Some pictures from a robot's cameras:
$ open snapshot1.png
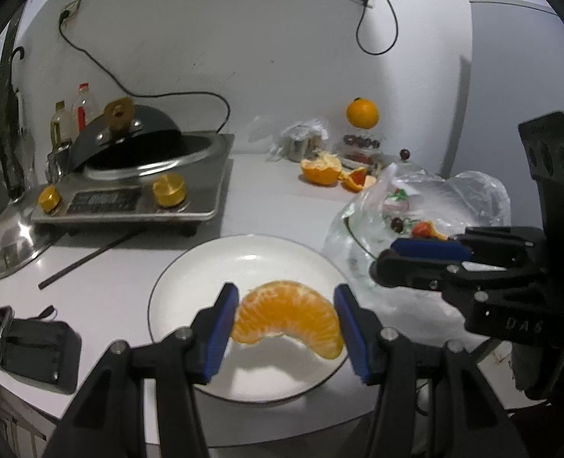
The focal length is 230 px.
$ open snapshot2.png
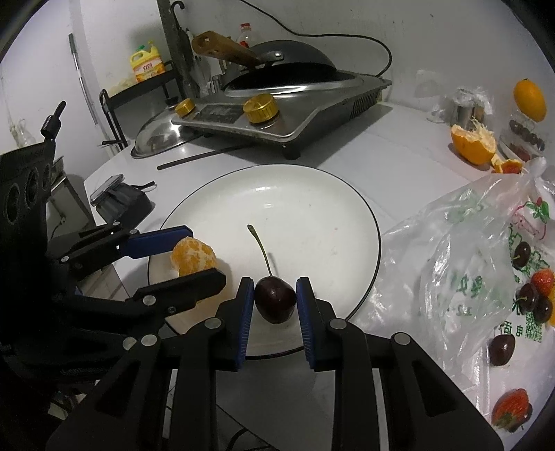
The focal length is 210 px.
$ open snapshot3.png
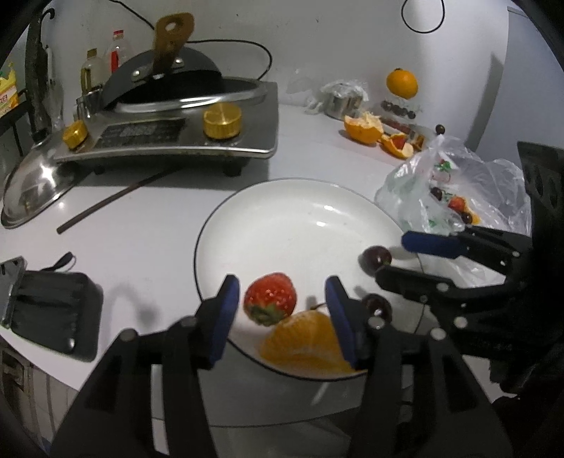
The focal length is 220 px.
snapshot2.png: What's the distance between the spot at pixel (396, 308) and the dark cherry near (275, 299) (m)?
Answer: 0.089 m
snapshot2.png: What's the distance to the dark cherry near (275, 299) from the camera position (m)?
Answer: Its depth is about 0.115 m.
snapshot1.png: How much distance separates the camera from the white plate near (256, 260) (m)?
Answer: The white plate near (256, 260) sits about 0.258 m away.
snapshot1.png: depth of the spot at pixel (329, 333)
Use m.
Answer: It's about 0.100 m away.
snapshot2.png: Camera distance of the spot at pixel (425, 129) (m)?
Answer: About 0.332 m from the camera.
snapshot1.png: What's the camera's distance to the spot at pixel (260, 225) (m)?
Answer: About 0.351 m.
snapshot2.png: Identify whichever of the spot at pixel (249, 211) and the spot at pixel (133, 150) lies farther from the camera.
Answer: The spot at pixel (133, 150) is the farther one.
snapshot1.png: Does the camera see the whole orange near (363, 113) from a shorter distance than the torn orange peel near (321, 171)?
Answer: No
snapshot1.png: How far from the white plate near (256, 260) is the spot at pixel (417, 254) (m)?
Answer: ~0.170 m
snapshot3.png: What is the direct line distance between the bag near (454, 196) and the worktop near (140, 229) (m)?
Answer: About 0.463 m.
